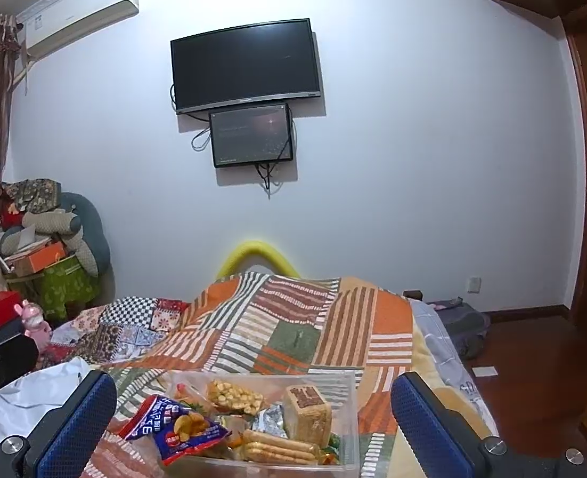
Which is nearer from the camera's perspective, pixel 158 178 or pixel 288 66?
pixel 288 66

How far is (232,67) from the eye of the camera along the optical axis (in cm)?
146.0

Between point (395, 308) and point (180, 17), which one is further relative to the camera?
point (180, 17)

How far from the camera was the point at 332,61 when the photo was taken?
1499 millimetres

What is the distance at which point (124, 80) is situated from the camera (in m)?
1.547

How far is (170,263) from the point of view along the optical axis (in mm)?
1767

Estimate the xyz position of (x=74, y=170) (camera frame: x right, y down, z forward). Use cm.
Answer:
(-130.6, -46.8, 166.5)

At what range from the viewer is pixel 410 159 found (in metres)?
1.588

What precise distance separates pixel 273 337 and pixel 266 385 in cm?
31.3

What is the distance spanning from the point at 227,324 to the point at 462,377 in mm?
554

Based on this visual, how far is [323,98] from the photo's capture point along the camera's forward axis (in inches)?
60.86

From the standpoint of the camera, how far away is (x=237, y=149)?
154.3 cm

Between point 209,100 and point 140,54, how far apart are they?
56.7cm

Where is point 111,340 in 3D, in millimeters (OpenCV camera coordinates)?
(-652, 352, 1015)

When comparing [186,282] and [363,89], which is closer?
[363,89]

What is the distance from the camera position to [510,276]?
1694mm

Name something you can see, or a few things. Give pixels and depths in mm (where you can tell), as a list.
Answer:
- clear plastic box (342,470)
- puffed-rice bar (235,395): 380 mm
- tan wrapped cake (307,411): 300 mm
- white plastic bag (49,390): 630 mm

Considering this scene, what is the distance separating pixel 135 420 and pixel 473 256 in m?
1.849
